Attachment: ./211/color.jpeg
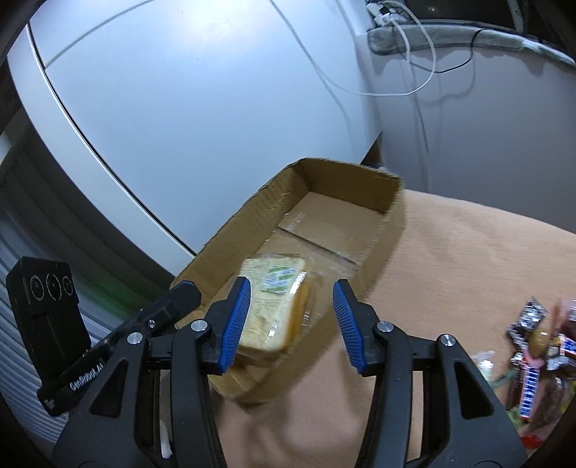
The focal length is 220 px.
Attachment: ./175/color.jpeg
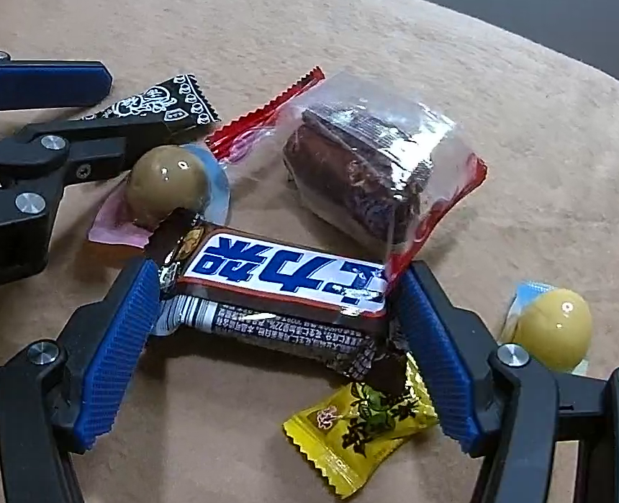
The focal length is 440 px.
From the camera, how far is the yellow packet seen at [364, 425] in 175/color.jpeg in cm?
11.3 cm

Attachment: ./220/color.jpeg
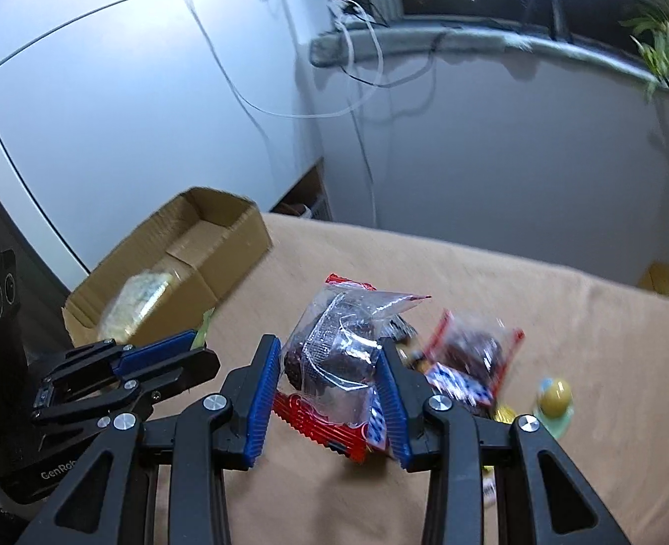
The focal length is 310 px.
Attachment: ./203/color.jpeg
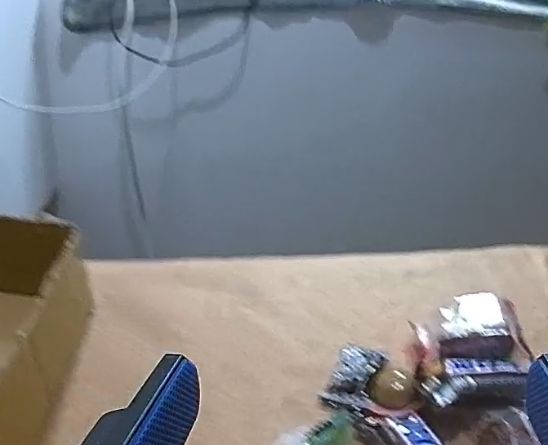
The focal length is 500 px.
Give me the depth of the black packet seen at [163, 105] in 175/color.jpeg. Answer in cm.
14.8 cm

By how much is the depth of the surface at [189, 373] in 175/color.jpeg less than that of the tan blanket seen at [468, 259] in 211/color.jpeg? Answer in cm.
4.7 cm

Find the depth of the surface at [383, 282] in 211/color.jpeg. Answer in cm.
20.5 cm

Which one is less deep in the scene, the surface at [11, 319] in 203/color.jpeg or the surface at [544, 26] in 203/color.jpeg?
the surface at [11, 319] in 203/color.jpeg

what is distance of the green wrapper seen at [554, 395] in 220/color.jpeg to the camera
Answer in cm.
17.1 cm

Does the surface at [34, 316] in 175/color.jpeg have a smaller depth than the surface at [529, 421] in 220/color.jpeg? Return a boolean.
false

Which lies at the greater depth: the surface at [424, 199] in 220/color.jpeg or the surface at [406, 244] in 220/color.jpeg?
the surface at [424, 199] in 220/color.jpeg

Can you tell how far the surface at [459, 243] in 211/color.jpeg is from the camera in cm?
18.5 cm

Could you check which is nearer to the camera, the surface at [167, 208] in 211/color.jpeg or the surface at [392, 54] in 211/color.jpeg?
the surface at [167, 208] in 211/color.jpeg

